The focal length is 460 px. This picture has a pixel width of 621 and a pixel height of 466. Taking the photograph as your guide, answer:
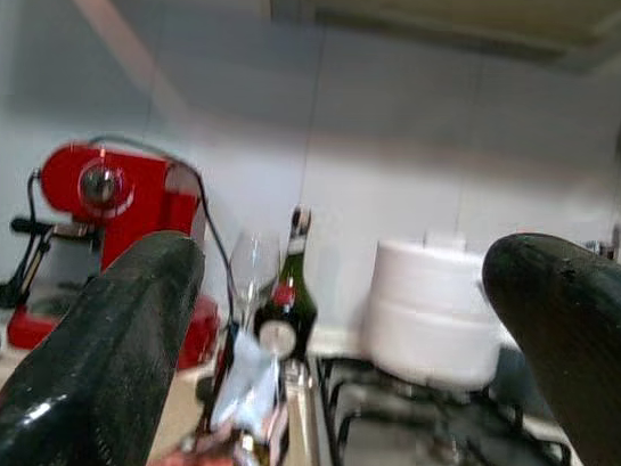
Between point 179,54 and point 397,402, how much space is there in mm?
664

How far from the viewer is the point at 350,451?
44.8 cm

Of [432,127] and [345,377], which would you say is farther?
[432,127]

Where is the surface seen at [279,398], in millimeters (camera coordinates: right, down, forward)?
(-27, 142, 397)

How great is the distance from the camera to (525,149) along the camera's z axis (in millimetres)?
827

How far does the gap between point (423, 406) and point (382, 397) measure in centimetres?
5.1

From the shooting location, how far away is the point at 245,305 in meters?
0.680

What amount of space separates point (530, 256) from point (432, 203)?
2.472 ft

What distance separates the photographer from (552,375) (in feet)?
0.268

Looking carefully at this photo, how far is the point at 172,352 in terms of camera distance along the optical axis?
0.083 metres

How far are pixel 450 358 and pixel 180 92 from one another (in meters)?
0.612

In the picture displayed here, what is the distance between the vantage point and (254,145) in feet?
2.631

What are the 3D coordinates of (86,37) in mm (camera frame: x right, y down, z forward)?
(-395, -345, 786)

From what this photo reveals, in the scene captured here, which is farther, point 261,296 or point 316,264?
point 316,264

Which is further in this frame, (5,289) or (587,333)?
(5,289)

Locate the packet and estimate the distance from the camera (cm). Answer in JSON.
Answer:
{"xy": [244, 405], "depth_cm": 38.6}

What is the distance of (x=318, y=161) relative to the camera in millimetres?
806

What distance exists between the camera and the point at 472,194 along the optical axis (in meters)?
0.822
